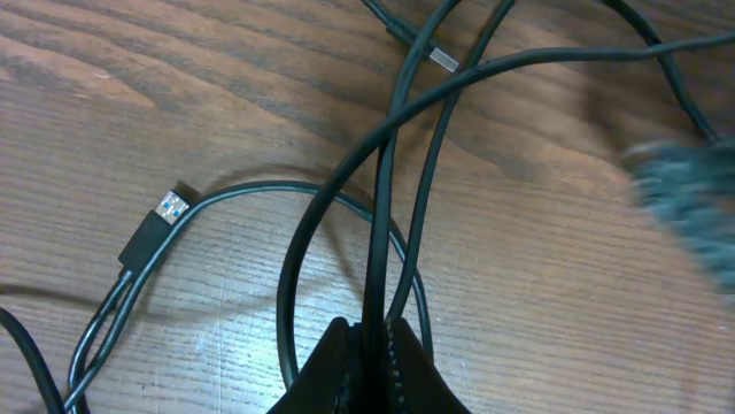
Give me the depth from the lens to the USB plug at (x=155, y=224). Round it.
approx. 17 cm

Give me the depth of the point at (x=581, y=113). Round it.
approx. 18 cm

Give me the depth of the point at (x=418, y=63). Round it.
approx. 17 cm

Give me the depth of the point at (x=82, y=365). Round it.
approx. 17 cm

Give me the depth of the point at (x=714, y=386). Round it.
approx. 19 cm

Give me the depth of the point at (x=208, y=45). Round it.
approx. 16 cm

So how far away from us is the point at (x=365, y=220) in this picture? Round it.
approx. 17 cm

